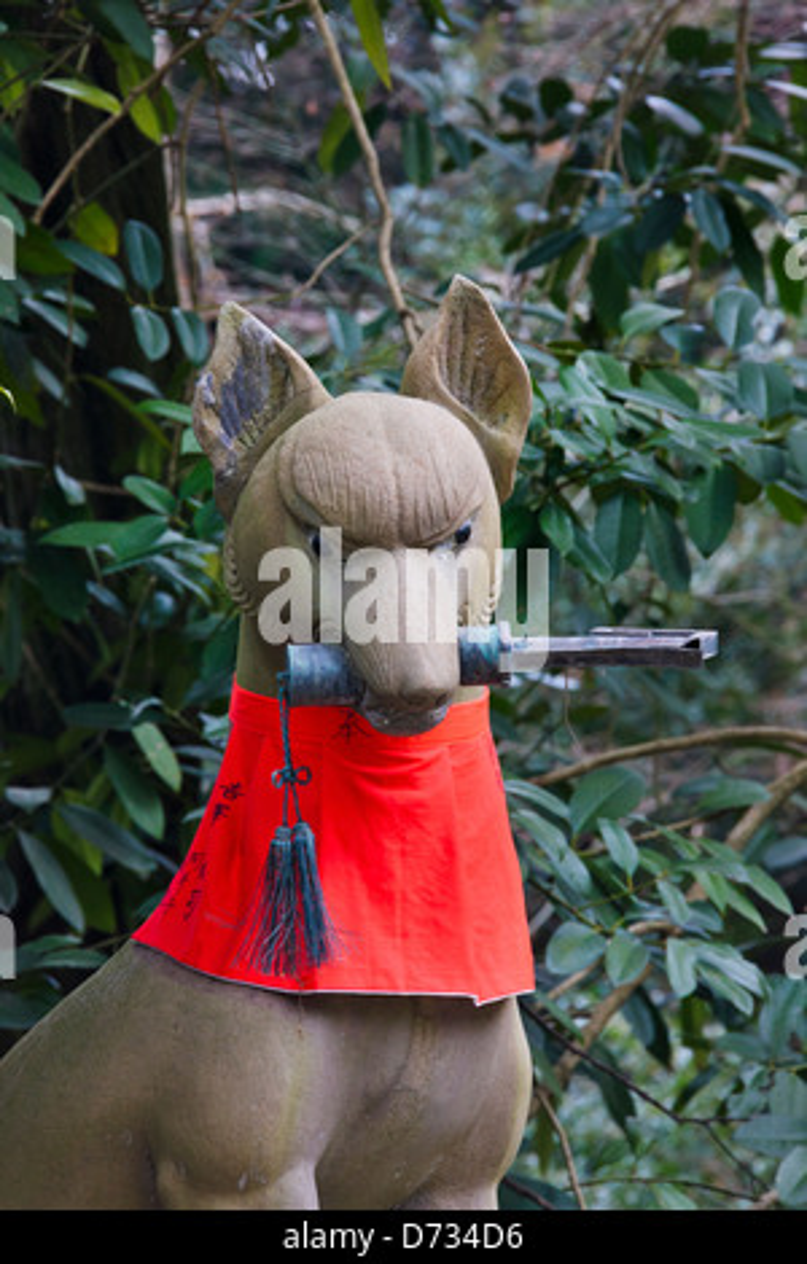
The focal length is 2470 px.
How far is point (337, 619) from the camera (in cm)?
152.8
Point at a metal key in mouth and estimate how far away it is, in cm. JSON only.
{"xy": [501, 657], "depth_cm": 151.6}
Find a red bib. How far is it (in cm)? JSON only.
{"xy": [367, 856], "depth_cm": 157.2}
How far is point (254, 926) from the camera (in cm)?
156.4
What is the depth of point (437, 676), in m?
1.47
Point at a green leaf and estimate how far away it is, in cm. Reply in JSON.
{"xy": [111, 840], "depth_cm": 207.8}
